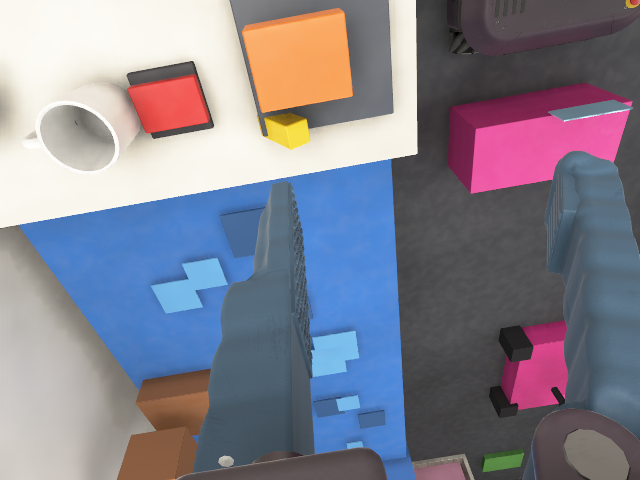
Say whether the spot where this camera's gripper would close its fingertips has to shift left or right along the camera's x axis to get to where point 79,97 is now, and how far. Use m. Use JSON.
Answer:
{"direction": "left", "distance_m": 0.235}

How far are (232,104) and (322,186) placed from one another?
410mm

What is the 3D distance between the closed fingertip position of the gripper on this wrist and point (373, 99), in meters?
0.334

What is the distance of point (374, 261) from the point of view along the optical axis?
1.022 metres

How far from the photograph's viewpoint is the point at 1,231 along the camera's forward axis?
3.112 feet

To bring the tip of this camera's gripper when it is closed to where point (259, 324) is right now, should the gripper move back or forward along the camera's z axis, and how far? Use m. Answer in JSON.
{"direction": "back", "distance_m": 0.087}

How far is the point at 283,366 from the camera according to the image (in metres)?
0.101

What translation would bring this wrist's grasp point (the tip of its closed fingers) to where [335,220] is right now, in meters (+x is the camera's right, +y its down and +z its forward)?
(0.048, -0.031, 0.736)

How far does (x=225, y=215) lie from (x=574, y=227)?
81.3 centimetres

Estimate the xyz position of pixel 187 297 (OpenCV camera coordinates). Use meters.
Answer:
(-0.348, 0.151, 1.027)

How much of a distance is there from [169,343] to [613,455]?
1200mm

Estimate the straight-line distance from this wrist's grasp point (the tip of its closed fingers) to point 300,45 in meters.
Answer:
0.253

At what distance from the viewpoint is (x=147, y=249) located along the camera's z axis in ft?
3.100

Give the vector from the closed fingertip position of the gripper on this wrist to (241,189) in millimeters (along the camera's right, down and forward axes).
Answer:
(-164, -97, 670)

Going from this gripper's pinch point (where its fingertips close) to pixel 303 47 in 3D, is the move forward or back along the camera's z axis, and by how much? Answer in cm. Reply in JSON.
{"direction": "forward", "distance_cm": 18.2}

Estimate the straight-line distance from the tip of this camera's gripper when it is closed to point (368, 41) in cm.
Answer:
33.1

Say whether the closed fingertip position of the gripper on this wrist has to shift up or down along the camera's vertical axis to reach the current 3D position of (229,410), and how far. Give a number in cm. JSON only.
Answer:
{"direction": "down", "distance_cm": 5.7}

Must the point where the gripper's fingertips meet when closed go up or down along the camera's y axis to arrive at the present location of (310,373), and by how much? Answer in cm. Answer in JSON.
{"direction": "down", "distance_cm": 6.2}

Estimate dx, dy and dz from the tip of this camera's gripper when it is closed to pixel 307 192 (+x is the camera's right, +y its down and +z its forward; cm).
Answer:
(-1.7, -9.3, 68.7)

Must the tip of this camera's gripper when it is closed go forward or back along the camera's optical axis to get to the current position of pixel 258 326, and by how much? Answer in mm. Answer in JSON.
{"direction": "back", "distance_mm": 87}
